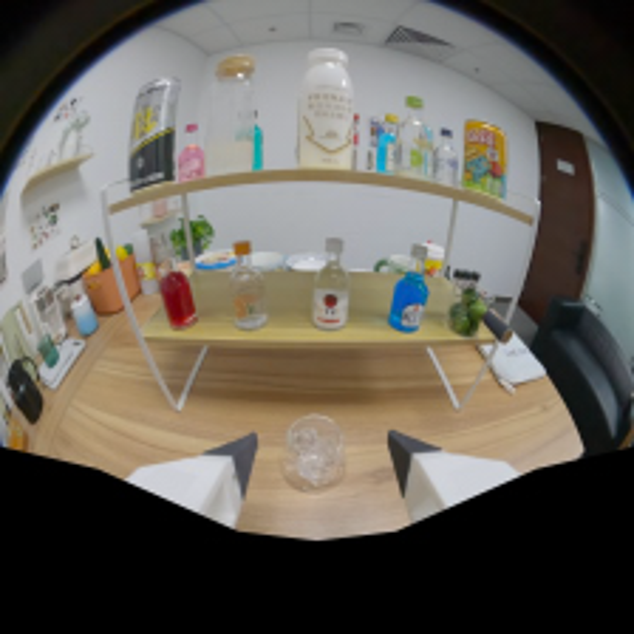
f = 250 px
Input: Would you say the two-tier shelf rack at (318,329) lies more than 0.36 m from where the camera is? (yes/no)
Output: No.
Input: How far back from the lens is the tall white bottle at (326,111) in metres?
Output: 0.156
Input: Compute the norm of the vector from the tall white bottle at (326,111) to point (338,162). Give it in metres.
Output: 0.052
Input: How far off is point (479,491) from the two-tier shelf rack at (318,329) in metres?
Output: 0.240
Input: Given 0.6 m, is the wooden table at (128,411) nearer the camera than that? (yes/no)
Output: Yes.
